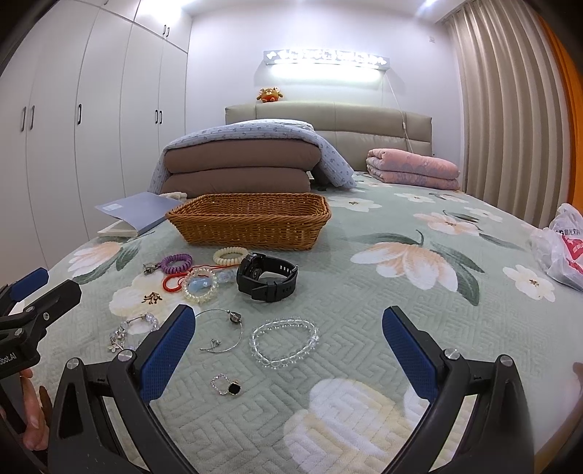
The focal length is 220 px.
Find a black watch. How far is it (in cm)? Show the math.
Position in the image: (254, 265)
Endpoints: (237, 271), (295, 287)
Apparent size = sqrt((295 - 237)**2 + (287 - 271)**2) = 60 px
Real size ~ 6.8 cm
Distance = focal length * real size / apparent size = 220 * 6.8 / 60 = 24.9 cm
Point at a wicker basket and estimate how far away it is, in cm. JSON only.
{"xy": [272, 221], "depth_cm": 32.4}
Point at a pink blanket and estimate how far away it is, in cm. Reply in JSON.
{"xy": [381, 158], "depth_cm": 127.5}
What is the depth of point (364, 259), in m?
0.332
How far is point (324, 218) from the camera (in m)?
0.327
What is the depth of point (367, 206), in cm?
64.9
